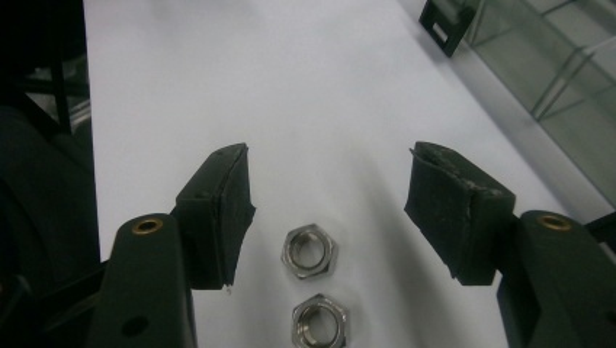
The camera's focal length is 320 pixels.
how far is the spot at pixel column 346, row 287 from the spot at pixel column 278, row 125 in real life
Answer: about 8.7 cm
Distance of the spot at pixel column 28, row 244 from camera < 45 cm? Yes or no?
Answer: yes
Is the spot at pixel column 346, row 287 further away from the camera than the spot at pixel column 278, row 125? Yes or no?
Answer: no
